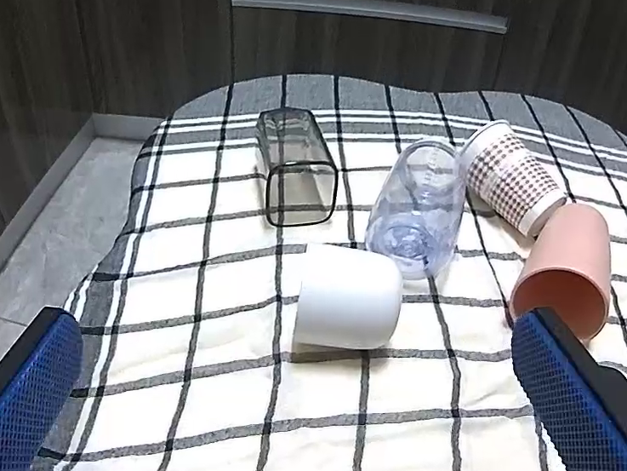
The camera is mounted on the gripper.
Ranking the patterned paper cup at (504, 171) and the pink cup at (560, 267) by depth, the farther comes out as the patterned paper cup.
The white cup at (352, 290) is approximately 64 millimetres in width.
The white cup at (352, 290) appears at a camera distance of 311 millimetres.
